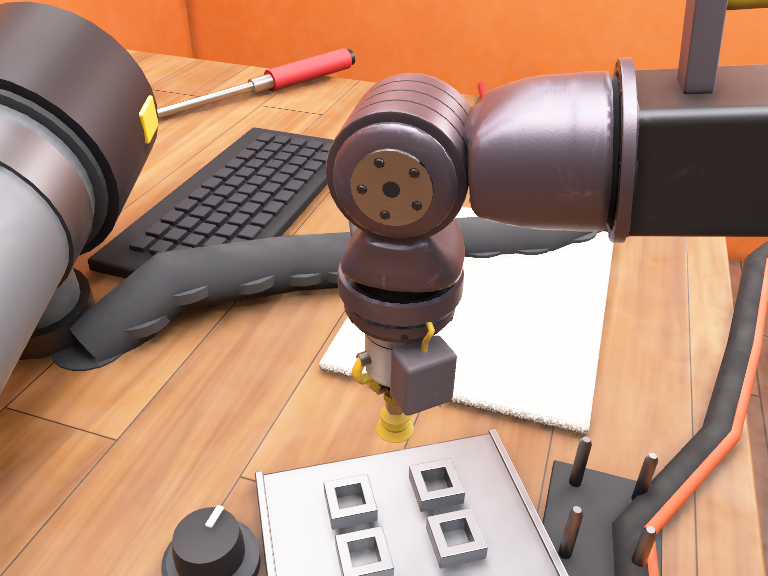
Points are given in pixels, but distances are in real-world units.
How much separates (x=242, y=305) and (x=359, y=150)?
491mm

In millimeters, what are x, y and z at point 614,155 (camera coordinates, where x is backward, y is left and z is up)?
(-296, -97, 56)

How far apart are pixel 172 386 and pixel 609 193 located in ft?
1.62

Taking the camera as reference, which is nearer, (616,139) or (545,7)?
(616,139)

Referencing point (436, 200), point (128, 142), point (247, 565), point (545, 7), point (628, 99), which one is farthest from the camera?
point (545, 7)

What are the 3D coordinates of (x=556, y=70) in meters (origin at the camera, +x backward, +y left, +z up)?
(-2.065, -0.506, 0.638)

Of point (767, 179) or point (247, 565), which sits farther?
point (247, 565)

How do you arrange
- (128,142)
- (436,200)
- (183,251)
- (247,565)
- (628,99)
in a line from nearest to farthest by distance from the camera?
(628,99) → (436,200) → (247,565) → (128,142) → (183,251)

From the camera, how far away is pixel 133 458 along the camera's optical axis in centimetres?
59.9

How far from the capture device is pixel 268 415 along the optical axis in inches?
25.30

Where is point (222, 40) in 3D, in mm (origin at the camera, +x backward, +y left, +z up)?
(-2359, 541, 830)

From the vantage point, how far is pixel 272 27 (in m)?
2.28

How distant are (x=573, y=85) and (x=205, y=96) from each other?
40.93 inches

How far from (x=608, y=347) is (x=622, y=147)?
47.9 cm

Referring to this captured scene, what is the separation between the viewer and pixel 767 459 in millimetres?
1547

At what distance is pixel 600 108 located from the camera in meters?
0.29

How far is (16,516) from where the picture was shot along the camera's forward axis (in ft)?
1.80

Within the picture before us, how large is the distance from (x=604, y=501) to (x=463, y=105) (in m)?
0.37

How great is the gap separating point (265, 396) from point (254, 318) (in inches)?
4.80

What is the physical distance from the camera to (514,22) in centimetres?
202.9

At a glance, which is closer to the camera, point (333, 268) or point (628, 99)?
point (628, 99)

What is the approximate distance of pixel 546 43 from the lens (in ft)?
6.67

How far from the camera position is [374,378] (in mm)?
416
